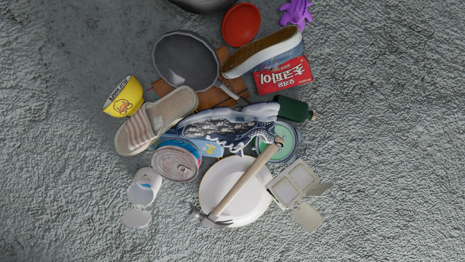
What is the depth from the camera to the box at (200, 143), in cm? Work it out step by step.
Edges: (155, 141), (224, 150)
Actual span across the line of sight ~ 18.8 cm
Span in the image = sqrt((224 - 155)**2 + (150 - 141)**2) = 70 px
Focal length ~ 330 px
Distance = focal length * actual span / span in the image = 330 * 18.8 / 70 = 88.6 cm
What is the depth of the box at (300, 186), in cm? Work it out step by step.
Edges: (274, 176), (324, 220)
Actual span across the line of sight ~ 18.5 cm
Span in the image = sqrt((324 - 274)**2 + (220 - 176)**2) = 67 px
Distance = focal length * actual span / span in the image = 330 * 18.5 / 67 = 91.1 cm
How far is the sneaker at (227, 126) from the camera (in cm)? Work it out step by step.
Edges: (175, 129), (277, 117)
Actual span across the line of sight ~ 25.7 cm
Span in the image = sqrt((277 - 175)**2 + (129 - 117)**2) = 103 px
Distance = focal length * actual span / span in the image = 330 * 25.7 / 103 = 82.3 cm
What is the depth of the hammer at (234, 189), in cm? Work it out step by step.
Edges: (193, 217), (283, 140)
Actual span across the line of sight ~ 33.1 cm
Span in the image = sqrt((283 - 193)**2 + (217 - 140)**2) = 118 px
Distance = focal length * actual span / span in the image = 330 * 33.1 / 118 = 92.6 cm
